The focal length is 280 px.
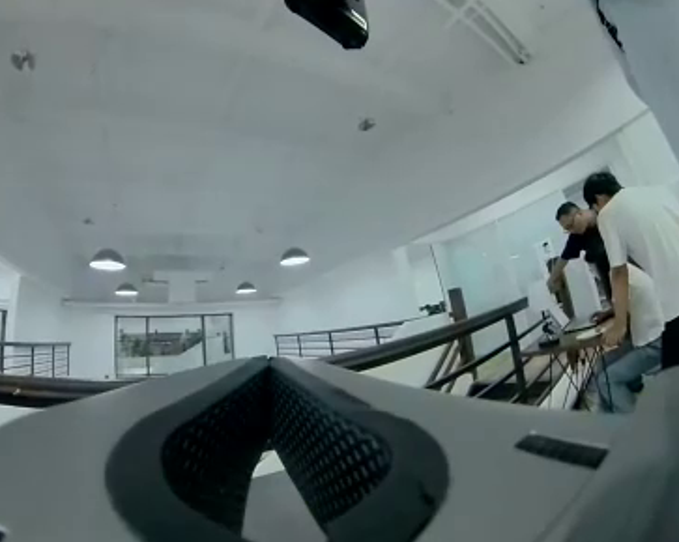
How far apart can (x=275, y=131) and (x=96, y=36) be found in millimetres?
2308

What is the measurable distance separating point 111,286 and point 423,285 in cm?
731.8

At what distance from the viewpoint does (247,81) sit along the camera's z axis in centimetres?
236.6

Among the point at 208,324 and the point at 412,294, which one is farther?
the point at 208,324

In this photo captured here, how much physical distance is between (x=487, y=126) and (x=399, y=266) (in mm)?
2724

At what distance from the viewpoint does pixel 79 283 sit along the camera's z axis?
4987 mm

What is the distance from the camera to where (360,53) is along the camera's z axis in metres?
2.36

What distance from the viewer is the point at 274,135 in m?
3.28

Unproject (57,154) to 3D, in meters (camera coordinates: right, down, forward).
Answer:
(-3.563, -1.369, 2.253)

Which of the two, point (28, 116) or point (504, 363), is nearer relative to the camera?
point (28, 116)

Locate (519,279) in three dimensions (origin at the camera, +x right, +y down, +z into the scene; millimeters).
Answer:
(3213, 237, 4888)

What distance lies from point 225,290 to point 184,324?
1.42 metres

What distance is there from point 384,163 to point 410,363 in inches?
117.23

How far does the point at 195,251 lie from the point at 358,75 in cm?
521.9

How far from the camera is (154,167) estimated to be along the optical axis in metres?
3.17

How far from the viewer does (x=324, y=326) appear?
6651 mm

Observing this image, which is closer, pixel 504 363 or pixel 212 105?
pixel 212 105

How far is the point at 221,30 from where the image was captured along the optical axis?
1737 mm

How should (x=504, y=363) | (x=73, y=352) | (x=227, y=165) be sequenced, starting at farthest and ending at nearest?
(x=73, y=352)
(x=504, y=363)
(x=227, y=165)

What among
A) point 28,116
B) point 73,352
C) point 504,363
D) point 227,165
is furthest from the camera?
point 73,352

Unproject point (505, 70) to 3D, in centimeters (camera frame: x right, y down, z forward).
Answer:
(217.3, -230.4, 277.8)

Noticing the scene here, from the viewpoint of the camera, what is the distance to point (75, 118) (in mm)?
1958

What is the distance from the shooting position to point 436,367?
133.77 inches
